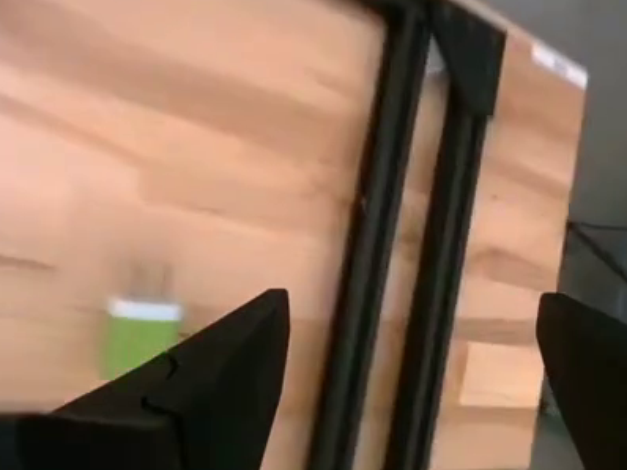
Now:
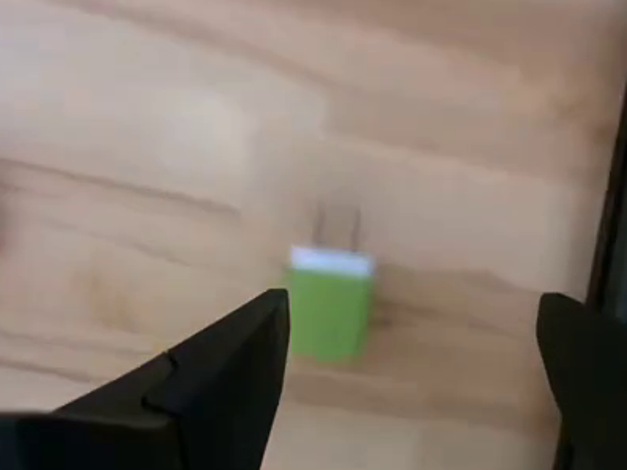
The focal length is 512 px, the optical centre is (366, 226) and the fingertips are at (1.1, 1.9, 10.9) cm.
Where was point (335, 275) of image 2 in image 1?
[148, 320]
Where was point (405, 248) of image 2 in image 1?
[203, 293]
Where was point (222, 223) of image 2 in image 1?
[46, 279]
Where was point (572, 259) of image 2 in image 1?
[321, 294]
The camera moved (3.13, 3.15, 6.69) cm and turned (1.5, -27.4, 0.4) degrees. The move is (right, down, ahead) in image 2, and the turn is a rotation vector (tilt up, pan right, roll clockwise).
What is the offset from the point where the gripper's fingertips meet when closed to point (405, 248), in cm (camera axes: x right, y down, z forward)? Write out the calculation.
Match in image 1: (203, 293)
Lens distortion: small
Without the rotation = (203, 293) rotated by (-1.5, 27.4, -0.4) degrees = (454, 305)
Disparity in y = 305 - 248 = 57 px
Pixels from centre = 305 - 226 = 79 px
Depth = (focal length * move down - pixels from centre * move ahead) / disparity = (512 * 3.15 - 79 * 6.69) / 57 = (1612.8 - 528.51) / 57 = 1084.29 / 57 = 19.0 cm
Right of the camera = (x - centre x) * depth / focal length = (405 - 366) * 19.0 / 512 = 1.4 cm
Down from the camera = (y - centre y) * depth / focal length = (248 - 226) * 19.0 / 512 = 0.8 cm
Offset = (right, down, depth) - fingertips = (1.4, 0.8, 19.0) - (1.1, 1.9, 10.9) = (0.3, -1.1, 8.1) cm
Would the fingertips close on that exact spot? no
